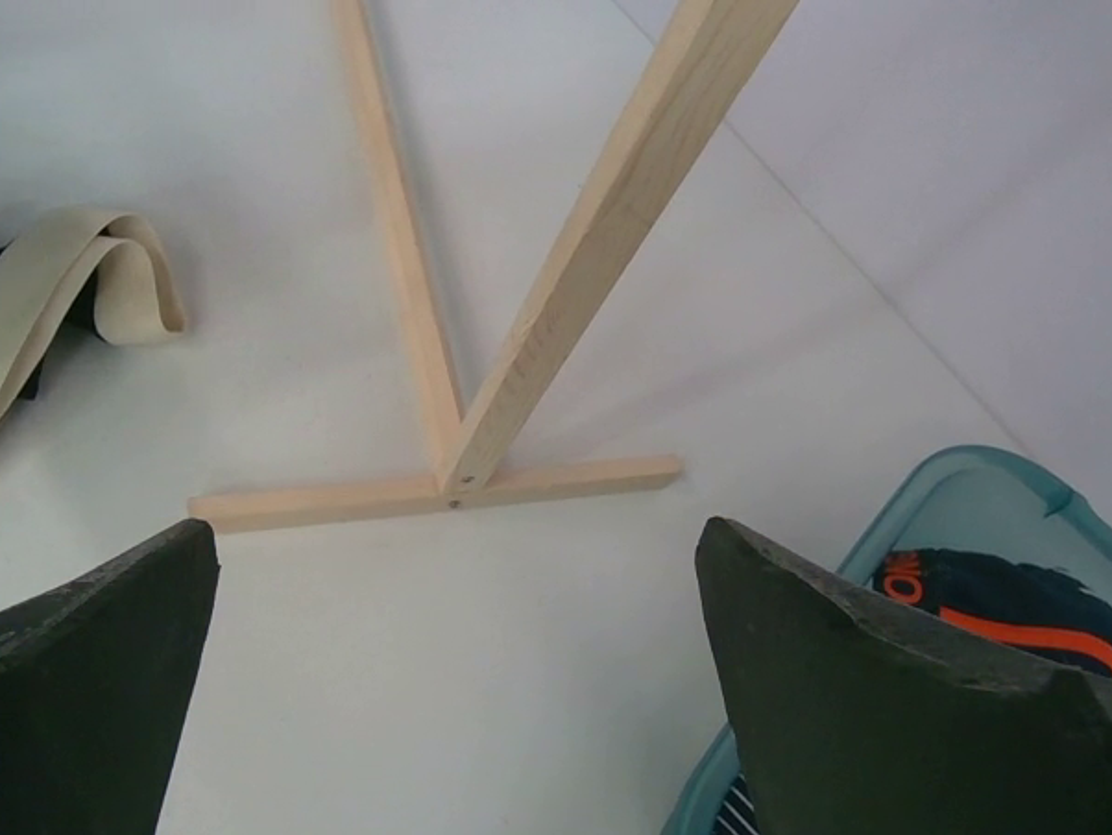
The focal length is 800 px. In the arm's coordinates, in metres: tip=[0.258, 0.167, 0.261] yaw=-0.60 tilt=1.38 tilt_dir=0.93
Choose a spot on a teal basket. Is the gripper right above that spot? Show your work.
Teal basket: pixel (979, 499)
Where the gripper would land: (344, 731)
Error right in the image ≈ 0.341 m
Error up in the image ≈ 0.124 m
Image right, in the arm's axes = (cos(yaw), sin(yaw)) = (cos(-0.60), sin(-0.60)) = (0.825, -0.565)
Image up, in the arm's axes = (-sin(yaw), cos(yaw)) = (0.565, 0.825)
Move = error right × image right + error up × image up = 0.341 × (0.825, -0.565) + 0.124 × (0.565, 0.825) = (0.351, -0.090) m
New position = tip + move = (0.258, 0.167) + (0.351, -0.090) = (0.609, 0.077) m
Length of the move = √(0.351² + (-0.090)²) = 0.362 m
Lined up (within 0.02 m)? 0.362 ≥ 0.02, so no
